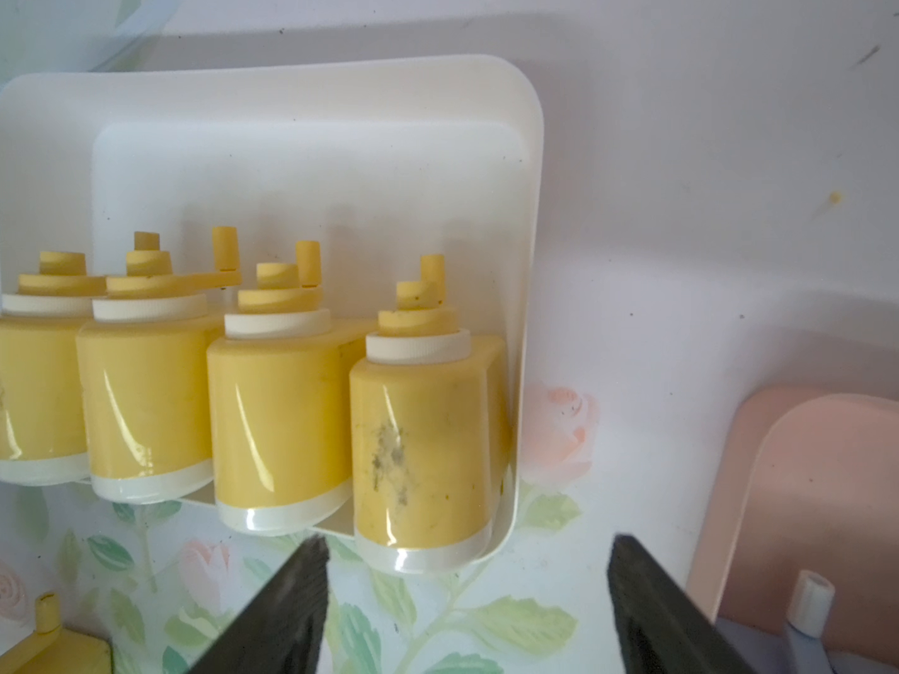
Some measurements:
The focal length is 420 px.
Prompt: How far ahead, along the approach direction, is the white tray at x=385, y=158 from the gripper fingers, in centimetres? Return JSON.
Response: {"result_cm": 15.4}

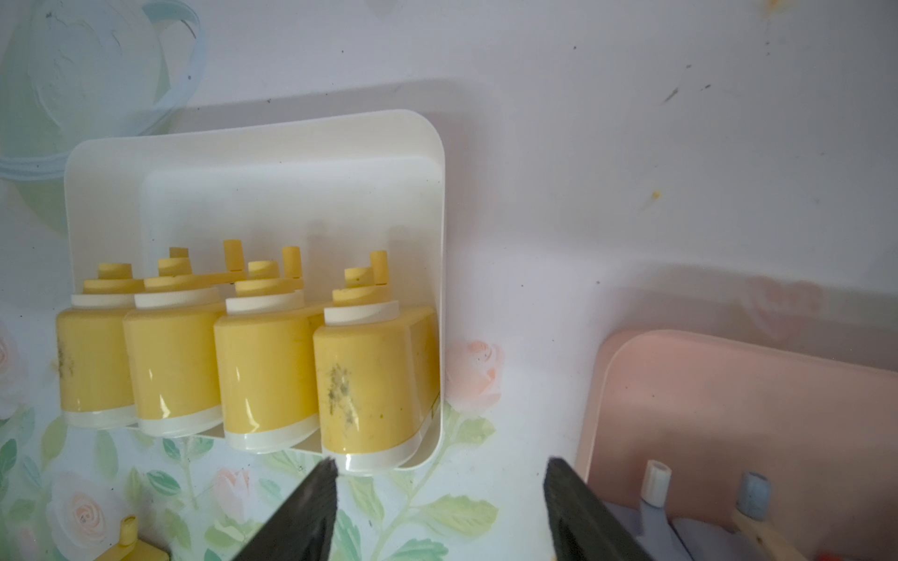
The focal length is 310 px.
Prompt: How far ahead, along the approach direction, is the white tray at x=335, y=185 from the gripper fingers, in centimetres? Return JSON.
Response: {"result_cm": 16.5}

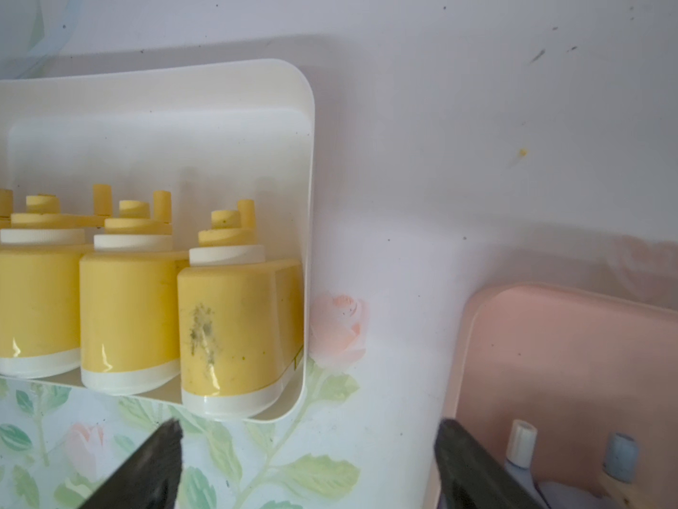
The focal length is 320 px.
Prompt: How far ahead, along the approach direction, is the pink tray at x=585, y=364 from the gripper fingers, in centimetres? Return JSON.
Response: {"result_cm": 7.3}

